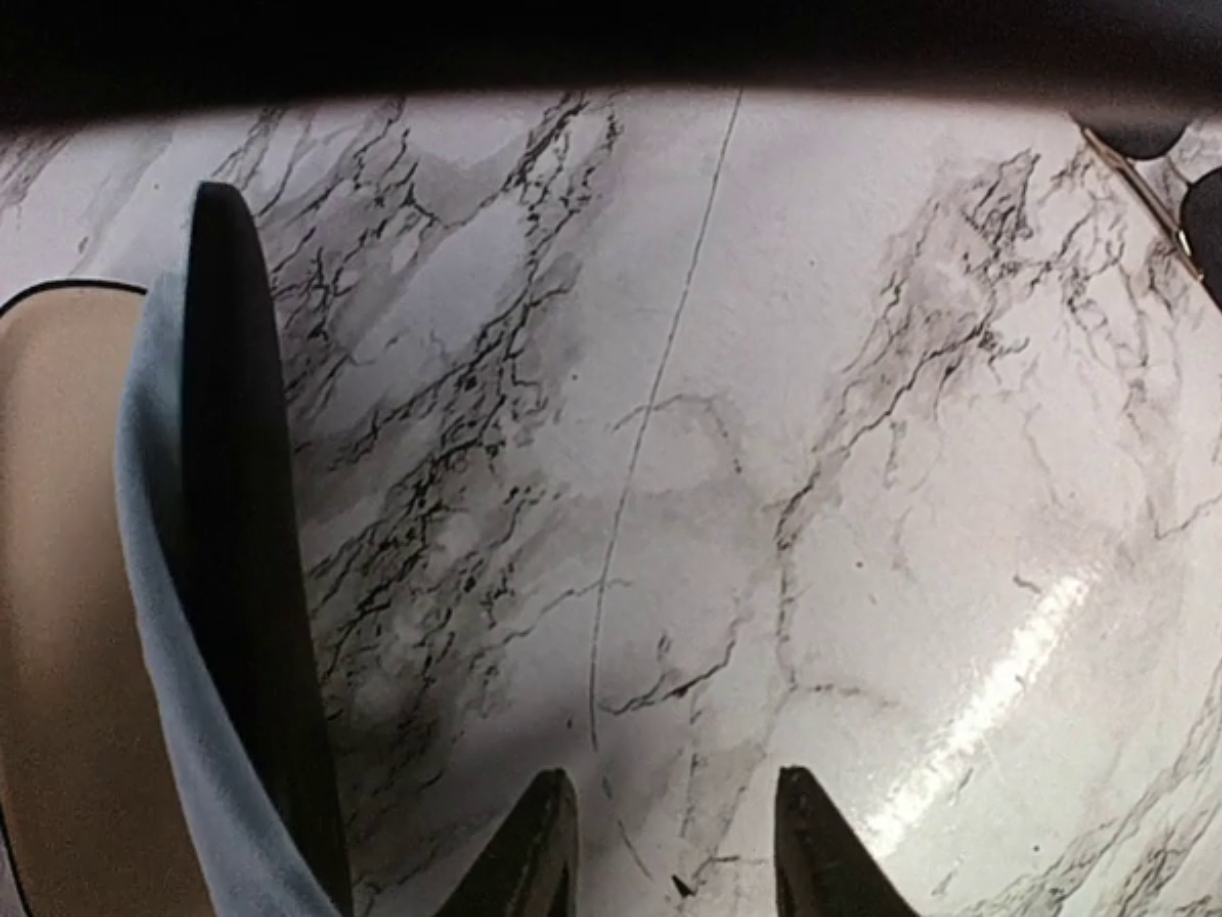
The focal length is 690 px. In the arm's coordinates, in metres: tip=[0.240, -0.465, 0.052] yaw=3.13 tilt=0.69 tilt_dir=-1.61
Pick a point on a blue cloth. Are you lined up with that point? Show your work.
Blue cloth: pixel (175, 651)
Spot straight below the gripper: (671, 750)
Gap right in the image ≈ -0.074 m
Gap up in the image ≈ 0.019 m
Image right, in the arm's axes = (cos(yaw), sin(yaw)) = (cos(3.13), sin(3.13)) = (-1.000, 0.012)
Image up, in the arm's axes = (-sin(yaw), cos(yaw)) = (-0.012, -1.000)
Move = gap right × image right + gap up × image up = -0.074 × (-1.000, 0.012) + 0.019 × (-0.012, -1.000) = (0.074, -0.020) m
Goal = tip + move = (0.240, -0.465) + (0.074, -0.020) = (0.314, -0.485) m
Distance to move = √(0.074² + (-0.020)²) = 0.077 m
Lined up (within 0.02 m)? 0.077 ≥ 0.02, so no
